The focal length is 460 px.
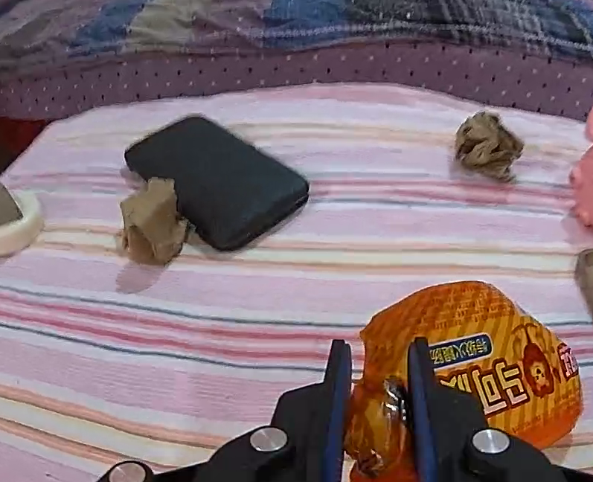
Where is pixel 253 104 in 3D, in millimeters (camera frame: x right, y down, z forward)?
(-42, -123, 406)

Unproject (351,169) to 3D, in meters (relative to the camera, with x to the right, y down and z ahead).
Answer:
(0.039, -0.052, 0.331)

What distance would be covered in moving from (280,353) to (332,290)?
0.050 m

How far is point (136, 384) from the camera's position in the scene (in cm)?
21.2

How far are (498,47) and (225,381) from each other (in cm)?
75.5

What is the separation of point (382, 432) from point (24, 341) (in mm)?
225

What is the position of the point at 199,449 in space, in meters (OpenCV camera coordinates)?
(-0.045, 0.090, 0.185)

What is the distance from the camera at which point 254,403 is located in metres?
0.202

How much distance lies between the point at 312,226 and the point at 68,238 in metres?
0.175

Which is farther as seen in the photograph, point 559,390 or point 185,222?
point 185,222

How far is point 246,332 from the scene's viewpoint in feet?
0.770

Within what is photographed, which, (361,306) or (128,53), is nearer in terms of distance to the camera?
(361,306)

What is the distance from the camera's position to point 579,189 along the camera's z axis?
0.267 metres

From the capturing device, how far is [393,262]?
265mm

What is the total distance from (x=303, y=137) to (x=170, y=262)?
152 millimetres

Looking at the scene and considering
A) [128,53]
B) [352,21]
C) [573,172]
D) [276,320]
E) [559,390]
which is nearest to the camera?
[559,390]

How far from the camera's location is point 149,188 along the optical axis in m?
0.267

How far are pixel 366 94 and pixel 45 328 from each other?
0.319 metres

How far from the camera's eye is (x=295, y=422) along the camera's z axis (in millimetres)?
86

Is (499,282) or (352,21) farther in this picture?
(352,21)

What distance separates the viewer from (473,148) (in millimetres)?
302

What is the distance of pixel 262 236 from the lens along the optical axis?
293 mm

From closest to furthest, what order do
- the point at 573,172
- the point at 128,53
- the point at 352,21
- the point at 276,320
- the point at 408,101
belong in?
the point at 276,320 → the point at 573,172 → the point at 408,101 → the point at 352,21 → the point at 128,53
